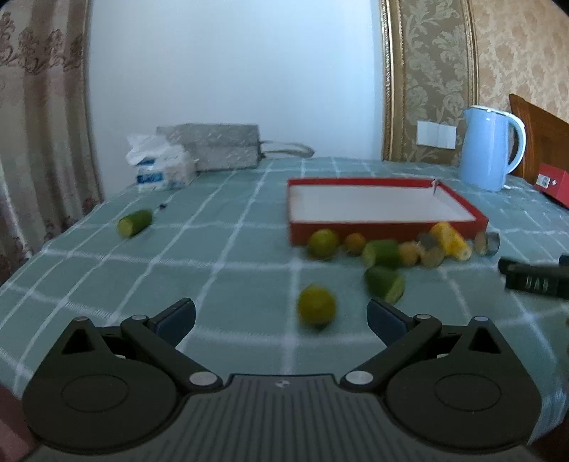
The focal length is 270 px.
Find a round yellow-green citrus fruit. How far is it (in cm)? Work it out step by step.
Pixel: (316, 305)
Opposite edges: (296, 303), (336, 312)
Size in pixels = √((336 - 296)² + (312 - 303)²) = 41 px
Real size ≈ 3.5 cm
Distance = focal length × real size / size in pixels = 270 × 3.5 / 41 = 23.0 cm
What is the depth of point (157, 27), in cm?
73.2
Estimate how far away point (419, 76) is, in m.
0.714
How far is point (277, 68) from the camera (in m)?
0.817
